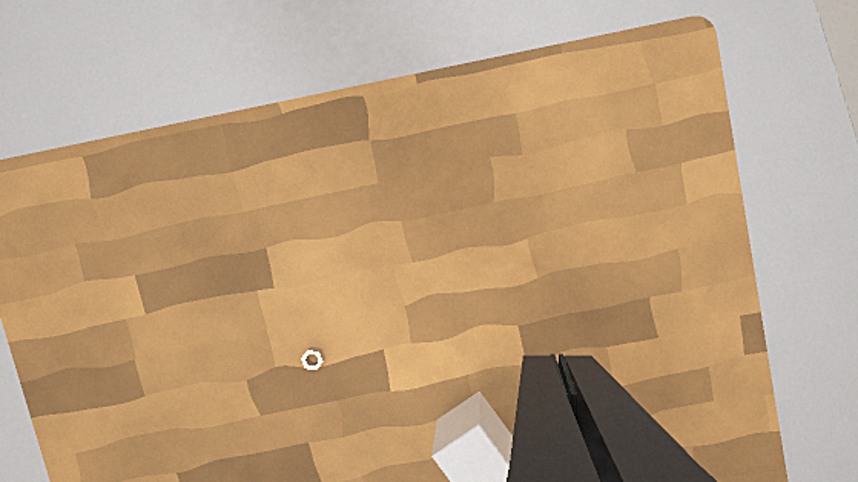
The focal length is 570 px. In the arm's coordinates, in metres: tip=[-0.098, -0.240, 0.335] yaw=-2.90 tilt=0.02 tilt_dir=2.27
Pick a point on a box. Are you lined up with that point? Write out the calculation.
Box: at (475, 456)
Where the gripper would land: (509, 222)
Offset right in the picture ≈ -0.021 m
Offset up in the picture ≈ -0.137 m
Picture right, in the arm's axes = (cos(yaw), sin(yaw)) = (cos(-2.90), sin(-2.90)) = (-0.971, -0.239)
Picture up, in the arm's axes = (-sin(yaw), cos(yaw)) = (0.239, -0.971)
Move = offset right × picture right + offset up × picture up = -0.021 × (-0.971, -0.239) + (-0.137) × (0.239, -0.971) = (-0.012, 0.138) m
Target = tip + move = (-0.098, -0.240) + (-0.012, 0.138) = (-0.110, -0.102) m
Length of the move = √((-0.012)² + 0.138²) = 0.139 m
Lined up (within 0.02 m)? 0.139 ≥ 0.02, so no
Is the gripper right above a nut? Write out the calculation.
Nut: at (313, 352)
Where the gripper would land: (509, 222)
Offset right in the picture ≈ -0.130 m
Offset up in the picture ≈ -0.088 m
Picture right, in the arm's axes = (cos(yaw), sin(yaw)) = (cos(-2.90), sin(-2.90)) = (-0.971, -0.239)
Picture up, in the arm's axes = (-sin(yaw), cos(yaw)) = (0.239, -0.971)
Move = offset right × picture right + offset up × picture up = -0.130 × (-0.971, -0.239) + (-0.088) × (0.239, -0.971) = (0.105, 0.117) m
Target = tip + move = (-0.098, -0.240) + (0.105, 0.117) = (0.007, -0.123) m
Length of the move = √(0.105² + 0.117²) = 0.157 m
Lined up (within 0.02 m)? 0.157 ≥ 0.02, so no
